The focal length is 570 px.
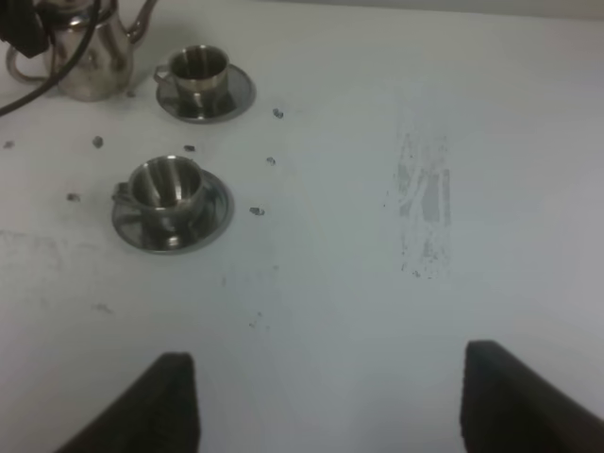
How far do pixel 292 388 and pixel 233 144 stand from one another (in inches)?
9.83

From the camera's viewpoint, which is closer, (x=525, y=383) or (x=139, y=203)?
(x=525, y=383)

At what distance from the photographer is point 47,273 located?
1.444ft

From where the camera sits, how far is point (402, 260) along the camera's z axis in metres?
0.445

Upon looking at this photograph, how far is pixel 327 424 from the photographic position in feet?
1.188

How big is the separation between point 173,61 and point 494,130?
315mm

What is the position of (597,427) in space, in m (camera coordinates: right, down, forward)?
(0.043, 0.029, 0.083)

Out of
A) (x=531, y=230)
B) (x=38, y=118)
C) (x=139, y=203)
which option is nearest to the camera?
(x=139, y=203)

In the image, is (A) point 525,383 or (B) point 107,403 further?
(B) point 107,403

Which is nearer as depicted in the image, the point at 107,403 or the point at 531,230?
the point at 107,403

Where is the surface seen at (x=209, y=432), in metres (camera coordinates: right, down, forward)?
(-0.057, 0.127, 0.359)

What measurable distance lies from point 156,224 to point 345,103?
24.0cm

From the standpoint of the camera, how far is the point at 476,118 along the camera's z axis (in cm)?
55.5

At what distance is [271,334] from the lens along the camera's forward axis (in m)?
0.403

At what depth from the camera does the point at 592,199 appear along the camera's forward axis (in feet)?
1.591

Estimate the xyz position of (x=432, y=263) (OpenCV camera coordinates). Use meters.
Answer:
(0.103, 0.026, 0.443)

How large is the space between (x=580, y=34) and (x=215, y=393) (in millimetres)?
567

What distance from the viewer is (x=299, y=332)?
0.404 meters

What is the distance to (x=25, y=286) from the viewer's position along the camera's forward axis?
432 mm

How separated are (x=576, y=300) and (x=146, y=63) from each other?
0.480 m

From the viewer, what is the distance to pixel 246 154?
527 millimetres

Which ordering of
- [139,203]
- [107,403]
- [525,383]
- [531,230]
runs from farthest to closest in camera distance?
[531,230]
[139,203]
[107,403]
[525,383]

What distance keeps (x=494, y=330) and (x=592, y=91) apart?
1.042 ft
